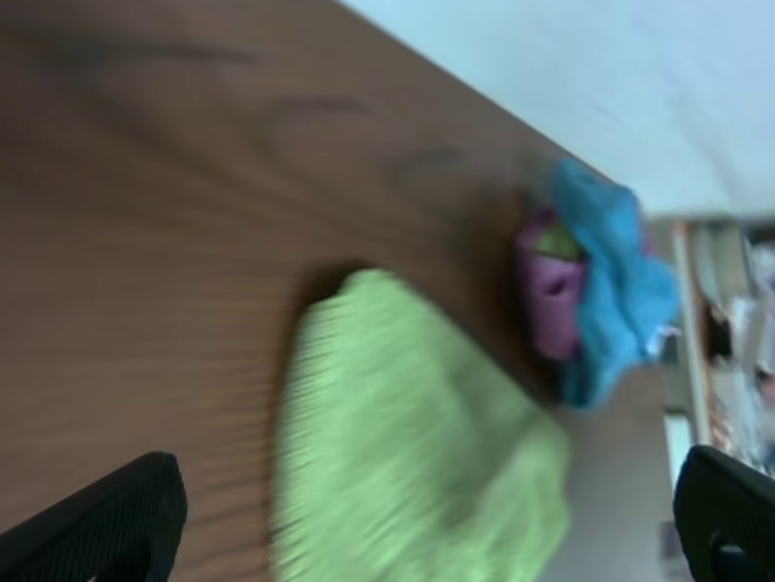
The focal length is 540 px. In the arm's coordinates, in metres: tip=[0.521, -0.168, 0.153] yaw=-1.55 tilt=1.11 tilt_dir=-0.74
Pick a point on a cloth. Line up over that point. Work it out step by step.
Cloth: at (424, 455)
Going straight down, the gripper lands at: (41, 444)
Offset right in the picture ≈ 0.221 m
Offset up in the picture ≈ -0.012 m
Picture right, in the arm's axes = (cos(yaw), sin(yaw)) = (cos(-1.55), sin(-1.55)) = (0.021, -1.000)
Picture up, in the arm's axes = (-sin(yaw), cos(yaw)) = (1.000, 0.021)
Move = offset right × picture right + offset up × picture up = 0.221 × (0.021, -1.000) + (-0.012) × (1.000, 0.021) = (-0.007, -0.221) m
Goal = tip + move = (0.521, -0.168) + (-0.007, -0.221) = (0.514, -0.389) m
Length of the move = √((-0.007)² + (-0.221)²) = 0.221 m
Lined up to begin with (within 0.02 m)? 0.221 ≥ 0.02, so no
